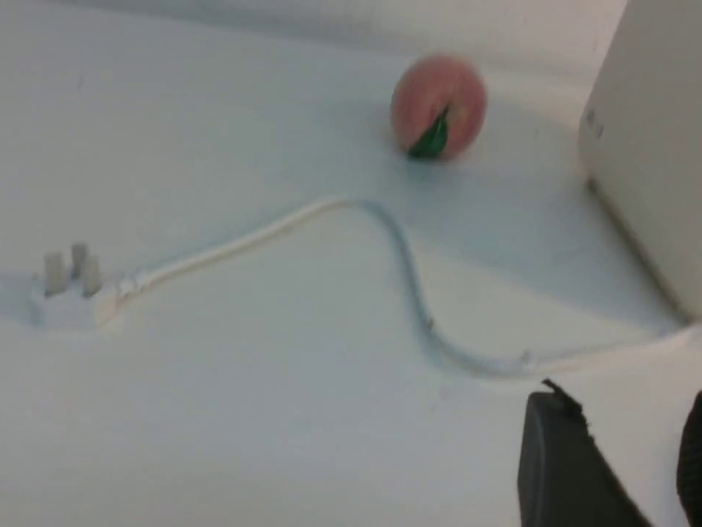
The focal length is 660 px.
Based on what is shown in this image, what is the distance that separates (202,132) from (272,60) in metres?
0.196

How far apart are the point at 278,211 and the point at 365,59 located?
36.0 centimetres

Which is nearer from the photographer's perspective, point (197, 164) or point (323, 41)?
point (197, 164)

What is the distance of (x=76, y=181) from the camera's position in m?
0.401

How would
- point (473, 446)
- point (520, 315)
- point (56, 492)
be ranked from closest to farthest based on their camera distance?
point (56, 492)
point (473, 446)
point (520, 315)

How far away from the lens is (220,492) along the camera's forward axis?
0.836 ft

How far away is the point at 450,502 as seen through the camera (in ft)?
0.913

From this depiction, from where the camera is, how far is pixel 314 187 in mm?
467

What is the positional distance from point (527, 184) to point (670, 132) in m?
0.152

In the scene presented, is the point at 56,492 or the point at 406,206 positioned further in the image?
the point at 406,206

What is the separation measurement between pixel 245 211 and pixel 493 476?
221mm

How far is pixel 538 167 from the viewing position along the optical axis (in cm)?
59.3

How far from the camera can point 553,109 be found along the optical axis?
28.80 inches

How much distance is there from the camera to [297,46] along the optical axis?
2.323 feet

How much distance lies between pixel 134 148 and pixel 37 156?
0.060 m

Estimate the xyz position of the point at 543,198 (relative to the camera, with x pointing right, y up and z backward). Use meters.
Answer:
(0.160, 0.054, -0.544)

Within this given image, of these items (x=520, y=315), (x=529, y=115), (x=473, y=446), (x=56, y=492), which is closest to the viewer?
(x=56, y=492)

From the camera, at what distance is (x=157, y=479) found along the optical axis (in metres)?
0.253

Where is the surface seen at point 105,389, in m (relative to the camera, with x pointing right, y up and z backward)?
(-0.103, -0.053, -0.281)

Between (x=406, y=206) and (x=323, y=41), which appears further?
(x=323, y=41)

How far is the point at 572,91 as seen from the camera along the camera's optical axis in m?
0.786

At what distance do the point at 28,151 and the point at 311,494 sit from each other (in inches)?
11.25

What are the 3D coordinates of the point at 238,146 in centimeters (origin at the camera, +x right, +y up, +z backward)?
(-8.2, 8.6, -49.0)
